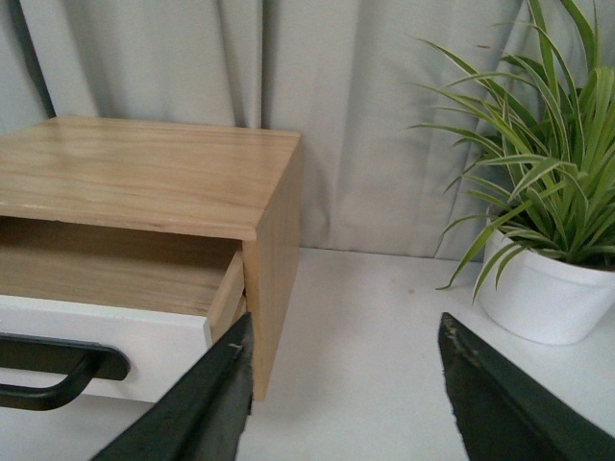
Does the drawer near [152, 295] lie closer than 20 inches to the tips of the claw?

Yes

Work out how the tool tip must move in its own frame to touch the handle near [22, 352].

7.3 inches left, then 4.4 inches down, then 3.6 inches forward

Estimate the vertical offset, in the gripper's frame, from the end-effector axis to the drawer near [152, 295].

5.8 inches down

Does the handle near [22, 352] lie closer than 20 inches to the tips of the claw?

Yes

